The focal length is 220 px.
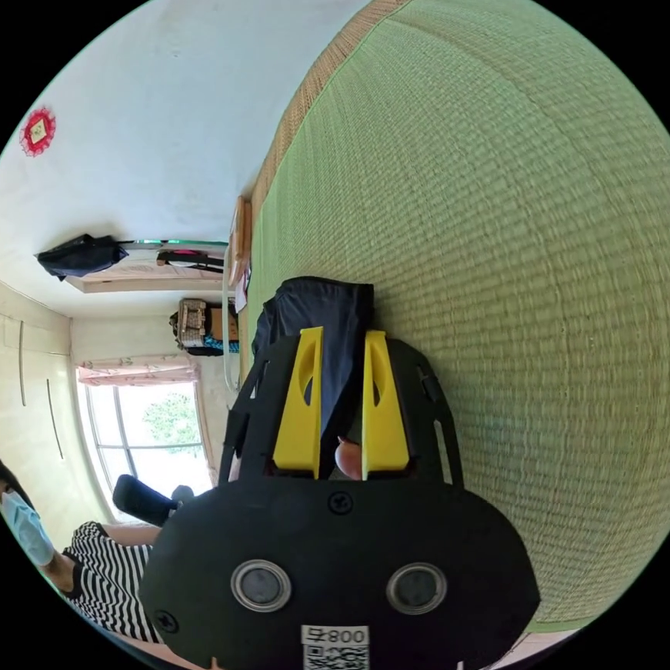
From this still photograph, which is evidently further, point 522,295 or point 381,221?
point 381,221

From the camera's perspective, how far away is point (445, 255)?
15.1 centimetres

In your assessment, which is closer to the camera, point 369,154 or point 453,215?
point 453,215

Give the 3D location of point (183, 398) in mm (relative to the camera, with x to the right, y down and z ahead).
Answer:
(-2664, 1105, 3159)

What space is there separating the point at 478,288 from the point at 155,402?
14.561 ft

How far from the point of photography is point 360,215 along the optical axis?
0.244m

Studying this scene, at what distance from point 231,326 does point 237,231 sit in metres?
2.220

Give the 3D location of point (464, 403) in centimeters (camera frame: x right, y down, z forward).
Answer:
(9.5, 5.1, 13.8)

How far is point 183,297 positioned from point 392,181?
312.4 cm

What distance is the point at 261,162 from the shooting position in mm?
816

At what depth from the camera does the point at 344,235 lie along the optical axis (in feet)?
0.911

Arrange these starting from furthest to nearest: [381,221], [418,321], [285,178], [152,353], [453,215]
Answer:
[152,353]
[285,178]
[381,221]
[418,321]
[453,215]

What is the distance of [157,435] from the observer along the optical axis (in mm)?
2870

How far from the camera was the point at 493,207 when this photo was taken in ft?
0.360

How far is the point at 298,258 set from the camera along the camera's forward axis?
1.413 ft

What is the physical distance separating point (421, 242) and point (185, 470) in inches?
191.16

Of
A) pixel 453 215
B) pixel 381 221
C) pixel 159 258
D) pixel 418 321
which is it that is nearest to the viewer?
pixel 453 215

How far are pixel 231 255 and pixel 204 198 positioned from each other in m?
0.412

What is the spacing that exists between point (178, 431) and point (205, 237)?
11.511 ft

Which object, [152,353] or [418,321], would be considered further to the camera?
[152,353]

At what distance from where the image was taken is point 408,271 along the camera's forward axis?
187 millimetres

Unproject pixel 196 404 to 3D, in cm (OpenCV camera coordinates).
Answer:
(-241.5, 119.0, 320.7)

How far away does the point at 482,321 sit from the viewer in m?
0.128
